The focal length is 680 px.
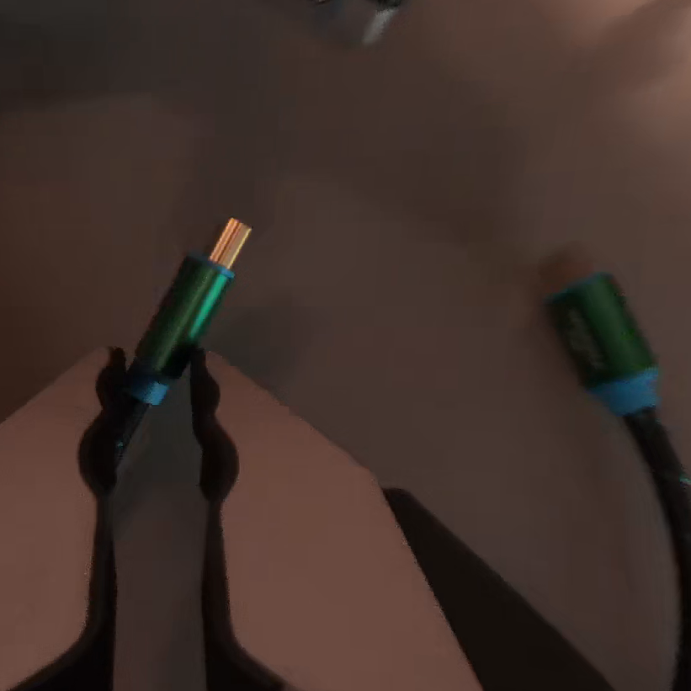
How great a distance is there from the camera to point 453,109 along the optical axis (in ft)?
0.680

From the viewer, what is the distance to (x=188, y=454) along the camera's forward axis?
6.34 inches

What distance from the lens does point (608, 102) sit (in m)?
0.221

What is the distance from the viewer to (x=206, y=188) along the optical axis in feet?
0.593

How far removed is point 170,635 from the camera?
0.149m

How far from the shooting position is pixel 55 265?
163mm

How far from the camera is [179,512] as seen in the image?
6.18 inches

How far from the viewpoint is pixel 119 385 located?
124 millimetres

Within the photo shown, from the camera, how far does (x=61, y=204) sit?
0.551 feet

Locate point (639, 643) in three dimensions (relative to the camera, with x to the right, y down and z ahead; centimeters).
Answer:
(6.7, 7.4, 18.3)
